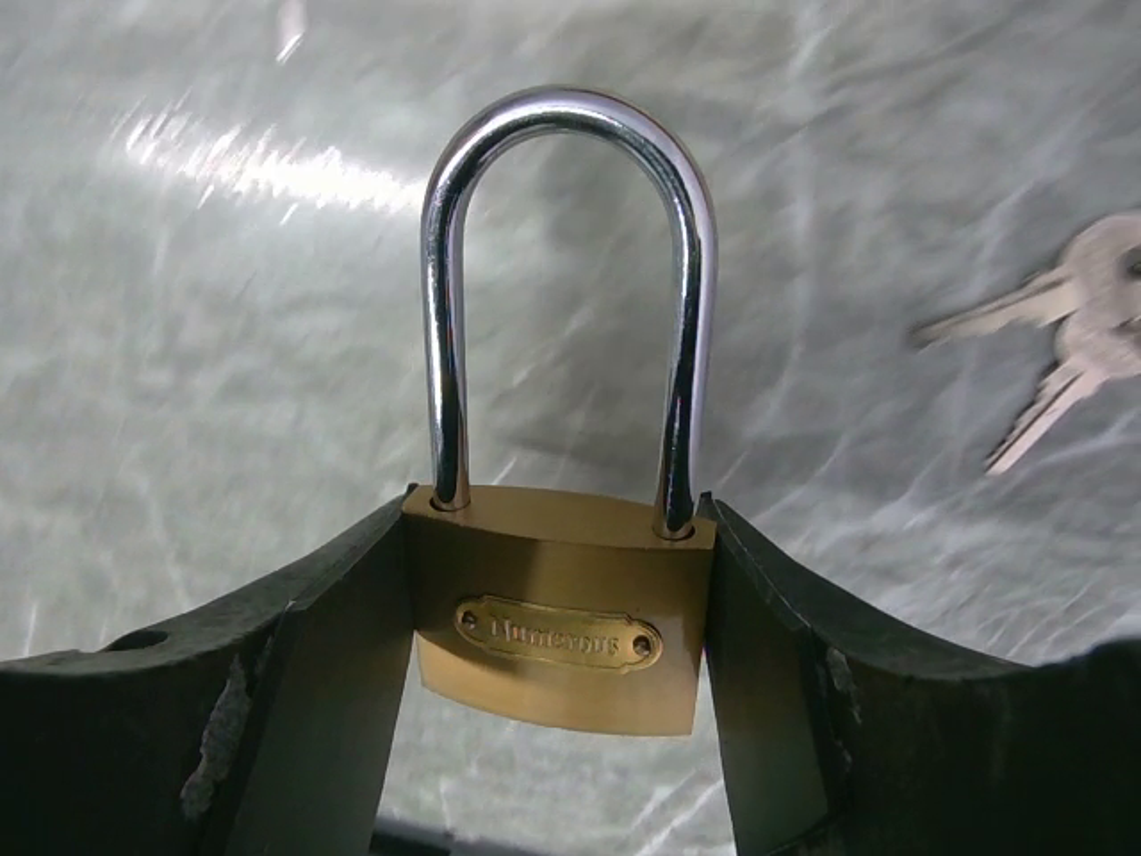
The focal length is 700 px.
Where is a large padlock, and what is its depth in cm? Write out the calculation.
Location: (555, 625)
Edges: (430, 400), (700, 417)
Apparent size = sqrt((700 - 430)^2 + (417 - 400)^2) = 271 px
Physical size ≈ 4.5 cm
Distance from the camera = focal length * physical size / apparent size = 700 * 4.5 / 271 = 11.6 cm
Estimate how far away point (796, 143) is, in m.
0.124
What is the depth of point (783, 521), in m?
0.170
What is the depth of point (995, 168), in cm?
12.1
